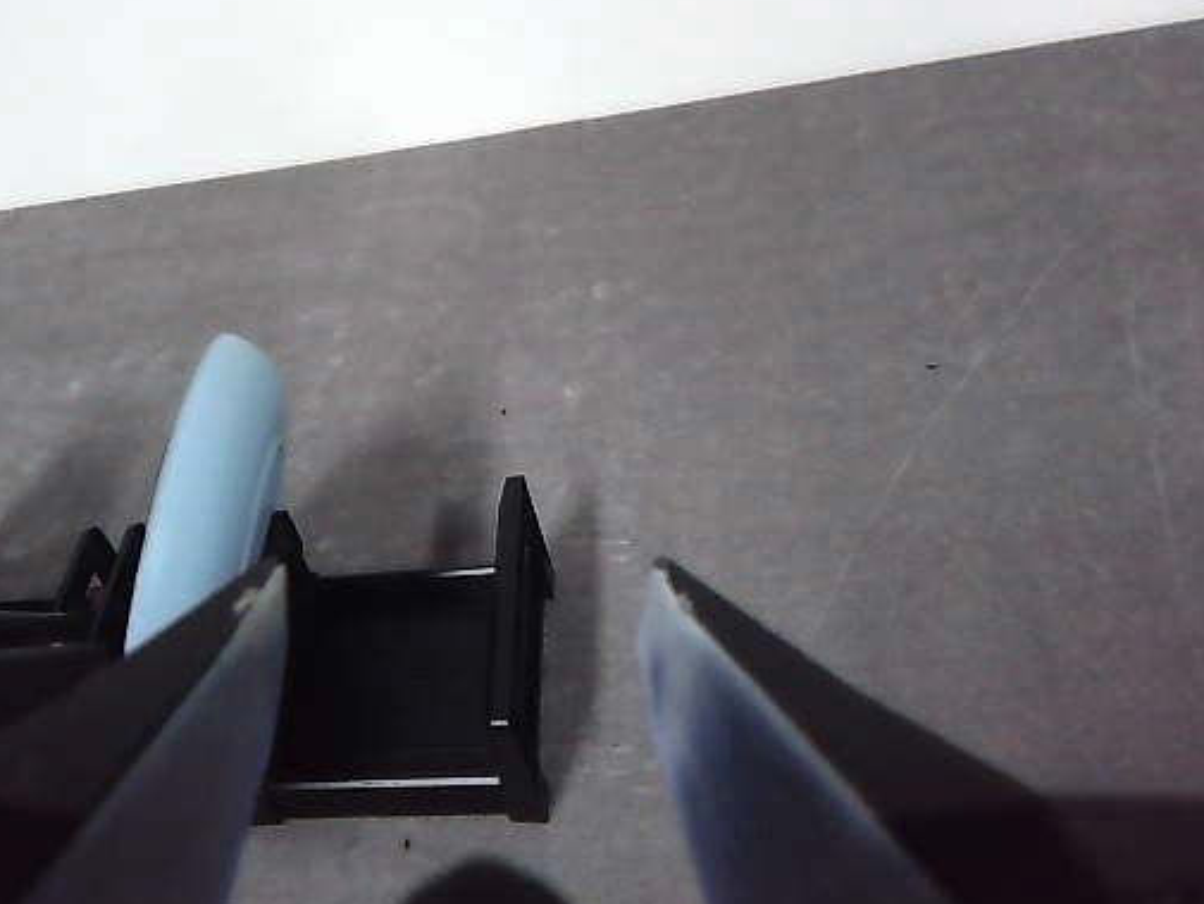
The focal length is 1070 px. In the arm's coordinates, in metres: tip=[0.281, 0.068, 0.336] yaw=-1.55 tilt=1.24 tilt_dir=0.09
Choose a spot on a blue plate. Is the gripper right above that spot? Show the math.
Blue plate: pixel (215, 480)
Going straight down, the gripper lands: below the picture
Offset right in the picture: about -0.113 m
Offset up in the picture: about 0.168 m
Picture right, in the arm's axes = (cos(yaw), sin(yaw)) = (cos(-1.55), sin(-1.55)) = (0.021, -1.000)
Picture up, in the arm's axes = (-sin(yaw), cos(yaw)) = (1.000, 0.021)
Move = offset right * picture right + offset up * picture up = -0.113 * (0.021, -1.000) + 0.168 * (1.000, 0.021) = (0.166, 0.117) m
Target = tip + move = (0.281, 0.068) + (0.166, 0.117) = (0.447, 0.185) m
Length of the move = sqrt(0.166^2 + 0.117^2) = 0.203 m
Lined up (within 0.02 m)? 0.203 >= 0.02, so no
